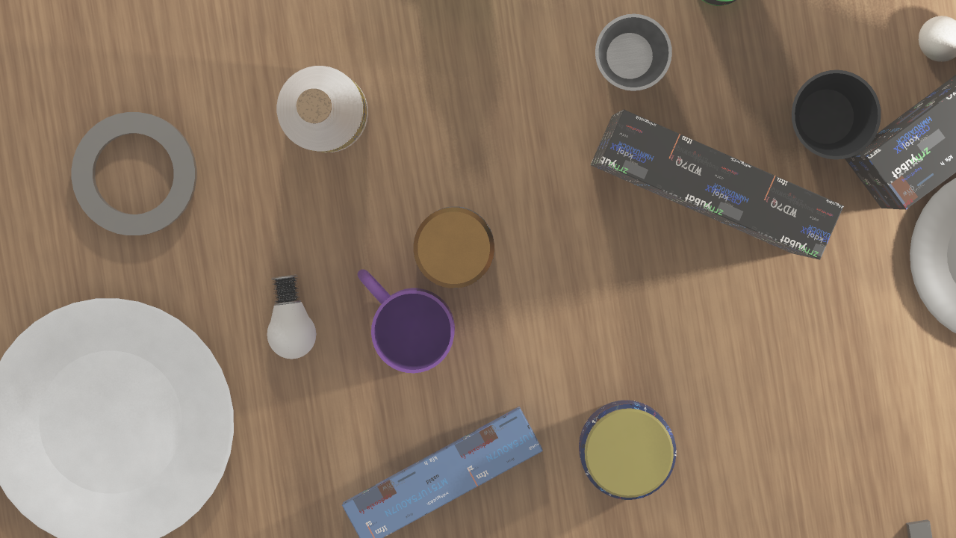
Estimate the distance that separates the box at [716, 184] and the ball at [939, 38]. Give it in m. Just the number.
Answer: 0.38
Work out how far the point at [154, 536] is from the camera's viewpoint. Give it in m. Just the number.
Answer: 3.68
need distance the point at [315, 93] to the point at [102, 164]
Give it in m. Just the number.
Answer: 0.37
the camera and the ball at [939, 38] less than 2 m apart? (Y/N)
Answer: N
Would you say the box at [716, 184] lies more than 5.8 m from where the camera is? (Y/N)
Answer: N
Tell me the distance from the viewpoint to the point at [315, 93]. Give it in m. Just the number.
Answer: 3.39
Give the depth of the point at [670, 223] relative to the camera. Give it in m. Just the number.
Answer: 3.70
